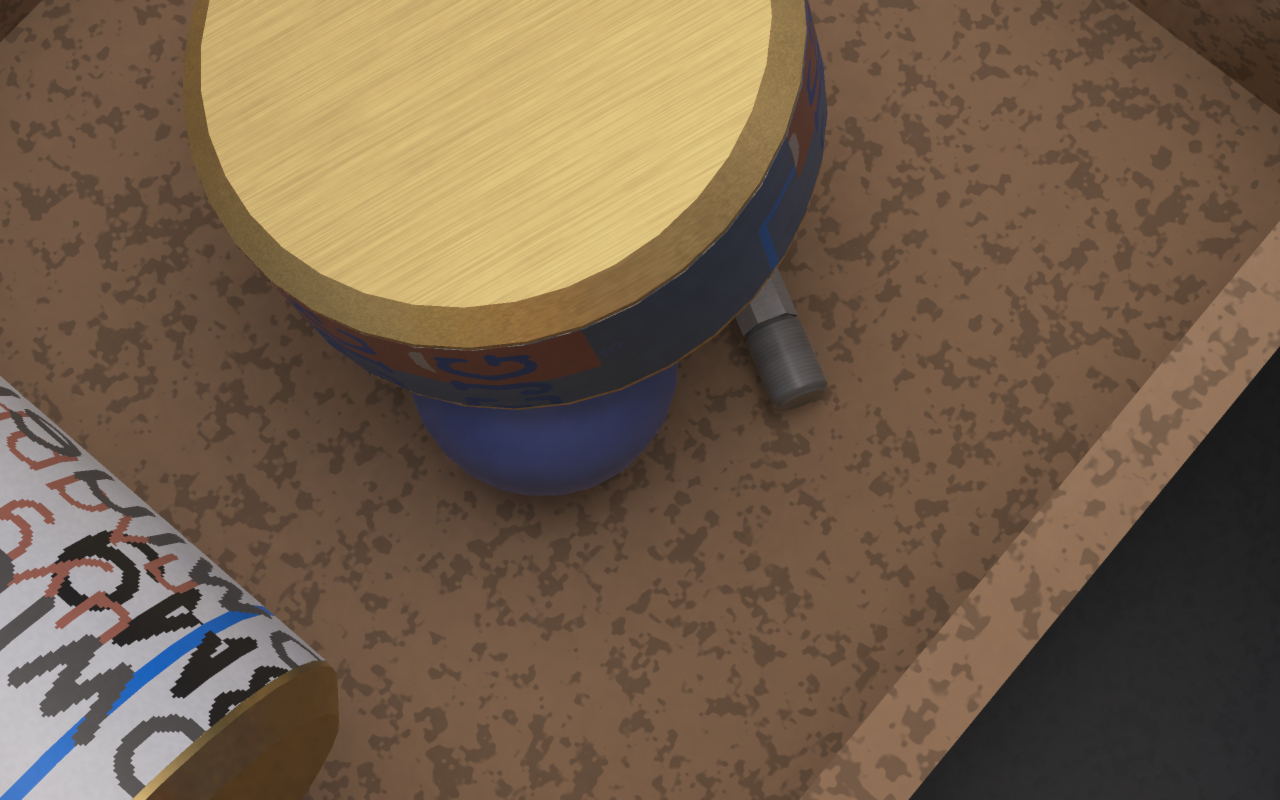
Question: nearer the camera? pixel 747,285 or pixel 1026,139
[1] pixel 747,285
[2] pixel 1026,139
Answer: 1

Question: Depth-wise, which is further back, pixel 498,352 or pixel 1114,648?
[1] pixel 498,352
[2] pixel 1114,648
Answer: 2

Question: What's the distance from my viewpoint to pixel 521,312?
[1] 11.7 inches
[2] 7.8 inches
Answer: 1

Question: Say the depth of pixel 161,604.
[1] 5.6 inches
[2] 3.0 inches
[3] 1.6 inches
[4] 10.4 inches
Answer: 4

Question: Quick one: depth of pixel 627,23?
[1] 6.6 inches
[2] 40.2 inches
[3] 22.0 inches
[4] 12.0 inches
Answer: 4

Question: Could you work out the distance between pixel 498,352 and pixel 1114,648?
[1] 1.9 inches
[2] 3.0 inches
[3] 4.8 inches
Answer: 3

